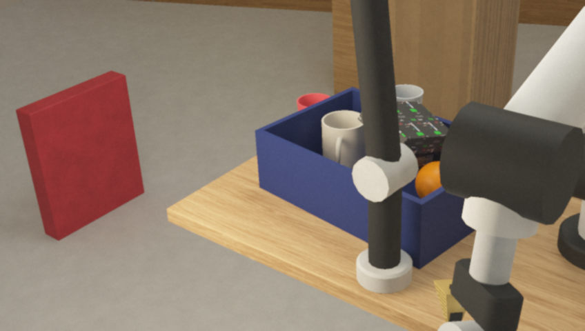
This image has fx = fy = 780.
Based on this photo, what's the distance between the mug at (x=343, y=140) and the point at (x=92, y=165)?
1.49 metres

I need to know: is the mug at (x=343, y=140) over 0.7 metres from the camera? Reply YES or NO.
YES

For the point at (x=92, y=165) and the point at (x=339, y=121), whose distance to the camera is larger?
the point at (x=92, y=165)

